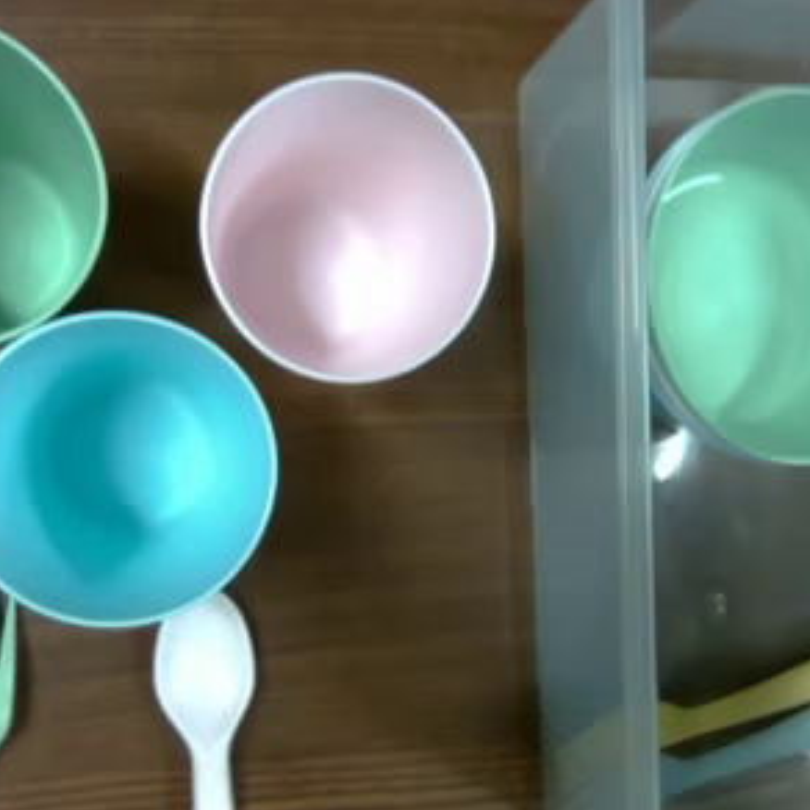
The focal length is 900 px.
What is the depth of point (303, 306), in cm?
30.6
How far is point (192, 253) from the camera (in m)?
0.297
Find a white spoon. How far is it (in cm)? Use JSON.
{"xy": [203, 669], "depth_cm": 30.2}
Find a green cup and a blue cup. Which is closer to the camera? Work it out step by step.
Green cup: pixel (800, 223), depth ≈ 33.2 cm
Blue cup: pixel (112, 442), depth ≈ 29.0 cm
Depths: 29.0 < 33.2
Closer: blue cup
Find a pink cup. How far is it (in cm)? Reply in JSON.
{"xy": [345, 198], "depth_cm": 29.8}
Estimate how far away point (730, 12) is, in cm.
29.0
